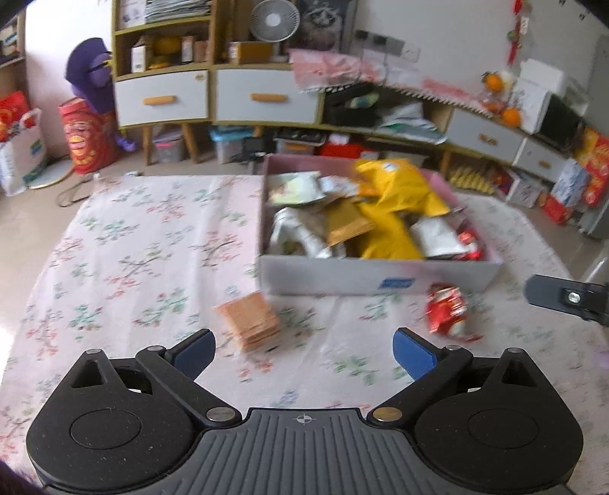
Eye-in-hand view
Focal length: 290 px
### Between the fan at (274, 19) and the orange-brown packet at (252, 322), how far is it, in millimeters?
1042 mm

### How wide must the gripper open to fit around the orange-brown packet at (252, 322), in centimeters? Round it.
About 4 cm, judging by the image.

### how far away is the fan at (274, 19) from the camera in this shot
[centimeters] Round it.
The fan at (274, 19) sits about 72 cm away.

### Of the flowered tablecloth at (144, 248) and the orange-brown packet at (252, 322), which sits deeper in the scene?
That would be the flowered tablecloth.

